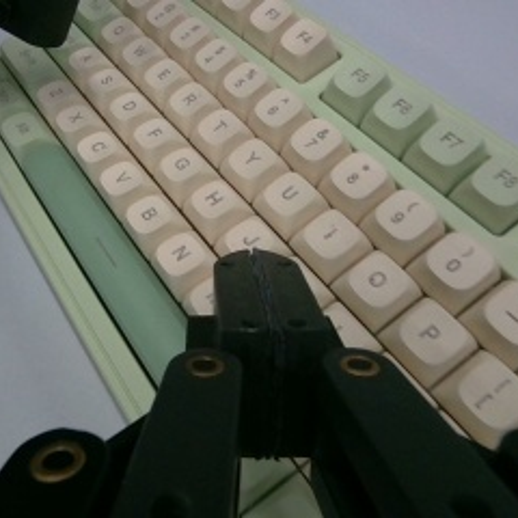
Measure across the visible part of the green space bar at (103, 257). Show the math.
Physical size ≈ 1.7 cm
Endpoints: (85, 270), (130, 240)
Size in pixels = √((130 − 85)² + (270 − 240)²) = 54 px
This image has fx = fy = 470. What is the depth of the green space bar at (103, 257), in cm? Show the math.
Distance = focal length × physical size ÷ size in pixels = 470 × 1.7 ÷ 54 = 14.8 cm
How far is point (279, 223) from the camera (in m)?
0.14
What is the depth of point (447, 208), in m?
0.14
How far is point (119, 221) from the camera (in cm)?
16.0
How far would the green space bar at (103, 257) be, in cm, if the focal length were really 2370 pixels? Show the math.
Distance = focal length × physical size ÷ size in pixels = 2370 × 1.7 ÷ 54 = 74.6 cm
